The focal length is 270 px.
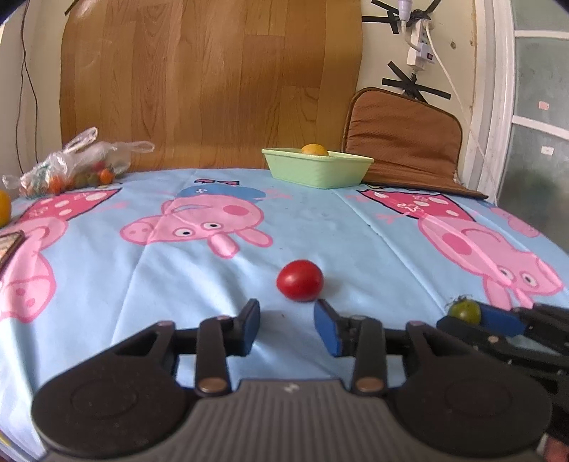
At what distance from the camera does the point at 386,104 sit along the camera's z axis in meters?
0.560

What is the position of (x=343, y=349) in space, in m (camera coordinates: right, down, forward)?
(0.022, 0.043, 0.101)

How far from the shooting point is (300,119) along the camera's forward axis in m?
0.570

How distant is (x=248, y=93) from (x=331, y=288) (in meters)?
0.502

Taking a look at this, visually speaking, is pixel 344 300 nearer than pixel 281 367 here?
No

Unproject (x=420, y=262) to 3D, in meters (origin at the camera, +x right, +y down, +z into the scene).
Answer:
(0.126, 0.018, 0.236)

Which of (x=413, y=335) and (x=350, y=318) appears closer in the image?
(x=413, y=335)

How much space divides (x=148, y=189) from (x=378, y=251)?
0.352 m

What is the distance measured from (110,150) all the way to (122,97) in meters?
0.173

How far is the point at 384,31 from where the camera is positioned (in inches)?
18.76

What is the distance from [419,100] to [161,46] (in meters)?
0.656

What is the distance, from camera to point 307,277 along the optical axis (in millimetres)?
171

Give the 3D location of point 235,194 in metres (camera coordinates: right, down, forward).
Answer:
(-0.079, -0.072, 0.368)

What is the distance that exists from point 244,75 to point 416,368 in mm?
601

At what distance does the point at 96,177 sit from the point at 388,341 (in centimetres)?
54.3

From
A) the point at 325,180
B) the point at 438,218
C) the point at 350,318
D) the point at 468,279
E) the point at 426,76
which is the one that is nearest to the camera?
the point at 350,318

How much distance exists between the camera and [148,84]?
1.515 ft

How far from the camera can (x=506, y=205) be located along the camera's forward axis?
0.558 m

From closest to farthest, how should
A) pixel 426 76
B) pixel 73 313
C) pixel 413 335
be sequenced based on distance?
pixel 413 335, pixel 73 313, pixel 426 76

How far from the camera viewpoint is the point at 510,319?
13.2cm

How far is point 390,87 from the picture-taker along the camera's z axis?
21.81 inches

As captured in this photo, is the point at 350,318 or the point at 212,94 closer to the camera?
the point at 350,318

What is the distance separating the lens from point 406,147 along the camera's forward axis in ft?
2.021
